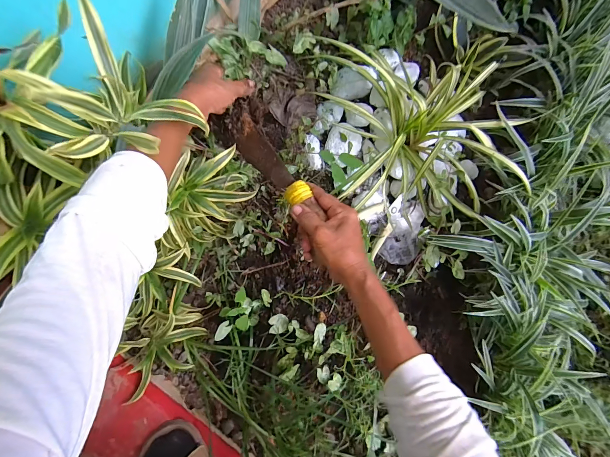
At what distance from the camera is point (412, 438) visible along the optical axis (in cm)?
27.4

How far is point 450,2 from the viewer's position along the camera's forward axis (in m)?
0.348

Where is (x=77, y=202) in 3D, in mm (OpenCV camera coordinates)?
(-177, -20, 239)

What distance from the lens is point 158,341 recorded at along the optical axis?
1.556ft

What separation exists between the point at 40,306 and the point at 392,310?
290 mm

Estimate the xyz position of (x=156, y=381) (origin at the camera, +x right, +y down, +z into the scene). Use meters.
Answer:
(-0.242, 0.250, 0.502)

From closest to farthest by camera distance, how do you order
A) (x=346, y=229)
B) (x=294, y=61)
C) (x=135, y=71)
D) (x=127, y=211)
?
(x=127, y=211), (x=346, y=229), (x=135, y=71), (x=294, y=61)

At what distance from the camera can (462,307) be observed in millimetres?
586

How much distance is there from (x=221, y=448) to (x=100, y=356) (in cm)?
39.5

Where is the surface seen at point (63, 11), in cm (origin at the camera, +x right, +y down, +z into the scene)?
(-21.3, -19.1, 27.0)

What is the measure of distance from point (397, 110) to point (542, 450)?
607mm

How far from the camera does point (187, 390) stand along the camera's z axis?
53.7 centimetres

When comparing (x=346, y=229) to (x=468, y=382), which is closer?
(x=346, y=229)

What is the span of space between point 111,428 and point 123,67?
0.542m

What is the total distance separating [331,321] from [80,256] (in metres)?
0.445

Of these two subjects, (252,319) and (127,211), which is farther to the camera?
(252,319)

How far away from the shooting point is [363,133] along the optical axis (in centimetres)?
60.2

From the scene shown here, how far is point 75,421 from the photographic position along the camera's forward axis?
0.173m

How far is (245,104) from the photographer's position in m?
0.479

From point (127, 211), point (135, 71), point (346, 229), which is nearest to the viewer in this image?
point (127, 211)

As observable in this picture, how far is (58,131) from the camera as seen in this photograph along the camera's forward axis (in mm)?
271

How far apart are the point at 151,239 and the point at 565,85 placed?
0.753 m

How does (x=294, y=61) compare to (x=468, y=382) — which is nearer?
(x=468, y=382)
